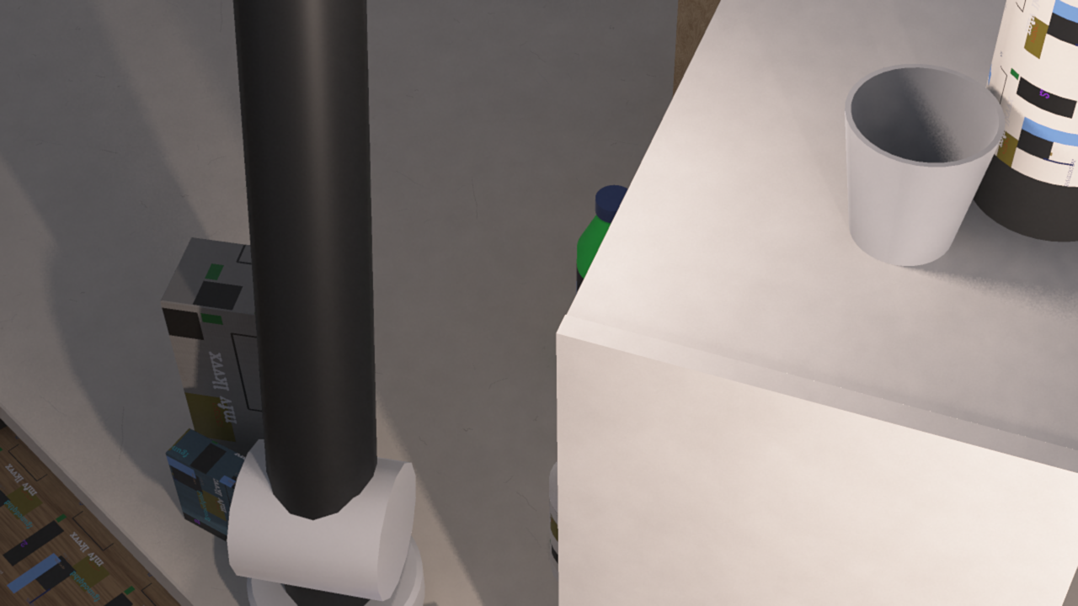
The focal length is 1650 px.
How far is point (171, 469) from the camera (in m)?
1.253
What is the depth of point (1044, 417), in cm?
79.4
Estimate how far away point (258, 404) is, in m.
1.247
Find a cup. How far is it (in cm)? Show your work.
Location: (922, 129)
Edge pixels: (862, 249), (947, 68)
Apparent size = sqrt((947 - 862)^2 + (249 - 68)^2) = 200 px
Physical size ≈ 10.2 cm
Depth = focal length * physical size / apparent size = 1650 * 10.2 / 200 = 84.2 cm
